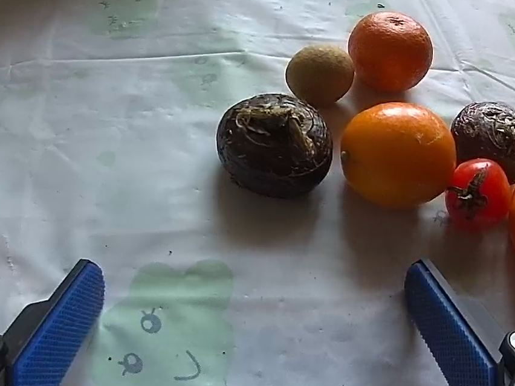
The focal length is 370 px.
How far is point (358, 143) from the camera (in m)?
0.118
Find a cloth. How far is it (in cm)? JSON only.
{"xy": [46, 122], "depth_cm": 15.0}
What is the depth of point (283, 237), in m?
0.121
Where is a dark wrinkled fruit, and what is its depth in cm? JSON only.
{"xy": [274, 147], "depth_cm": 11.8}
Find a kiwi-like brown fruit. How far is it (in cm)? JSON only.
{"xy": [318, 70], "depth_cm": 14.4}
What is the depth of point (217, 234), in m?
0.122
